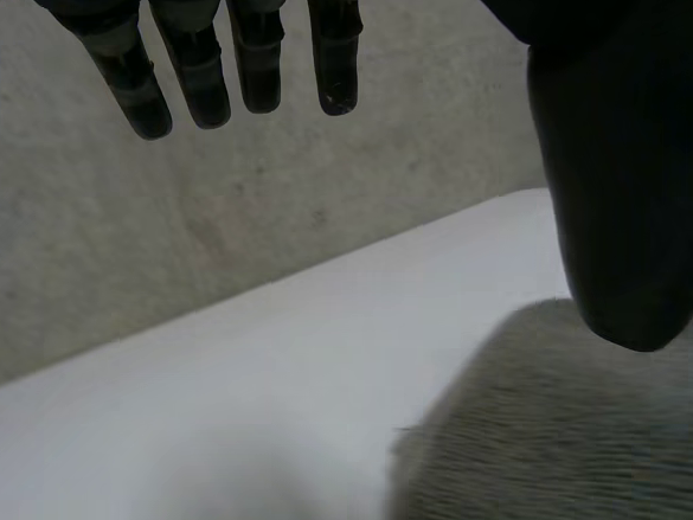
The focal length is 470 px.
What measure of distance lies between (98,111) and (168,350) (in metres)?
0.310

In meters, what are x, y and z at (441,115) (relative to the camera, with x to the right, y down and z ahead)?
(0.172, -0.262, 0.839)

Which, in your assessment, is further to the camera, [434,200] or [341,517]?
[434,200]

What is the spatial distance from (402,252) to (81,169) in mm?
439

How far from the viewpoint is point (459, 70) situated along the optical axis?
0.847 meters

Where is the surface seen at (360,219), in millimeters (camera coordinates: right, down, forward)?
(24, -68, 781)

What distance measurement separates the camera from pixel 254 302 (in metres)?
0.626

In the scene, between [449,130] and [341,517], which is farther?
[449,130]

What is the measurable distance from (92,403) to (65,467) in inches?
4.17

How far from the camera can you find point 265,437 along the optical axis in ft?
1.032

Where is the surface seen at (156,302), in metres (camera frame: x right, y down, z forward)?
(-0.259, 0.058, 0.636)

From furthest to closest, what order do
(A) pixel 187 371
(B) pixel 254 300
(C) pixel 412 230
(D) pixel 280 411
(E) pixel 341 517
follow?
(C) pixel 412 230
(B) pixel 254 300
(A) pixel 187 371
(D) pixel 280 411
(E) pixel 341 517

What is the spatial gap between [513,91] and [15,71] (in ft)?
2.699

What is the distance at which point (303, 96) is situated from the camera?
0.706 m

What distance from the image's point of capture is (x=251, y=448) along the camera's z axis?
307 mm

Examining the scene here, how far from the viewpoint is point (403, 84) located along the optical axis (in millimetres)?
791

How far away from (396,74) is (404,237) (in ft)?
0.910

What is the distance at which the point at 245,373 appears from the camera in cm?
41.6

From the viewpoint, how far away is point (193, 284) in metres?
0.658

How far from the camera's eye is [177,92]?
615mm

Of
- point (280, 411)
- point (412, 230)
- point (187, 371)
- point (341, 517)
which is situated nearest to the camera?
point (341, 517)

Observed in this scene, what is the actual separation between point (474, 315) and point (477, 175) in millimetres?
546

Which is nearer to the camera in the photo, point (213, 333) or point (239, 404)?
point (239, 404)
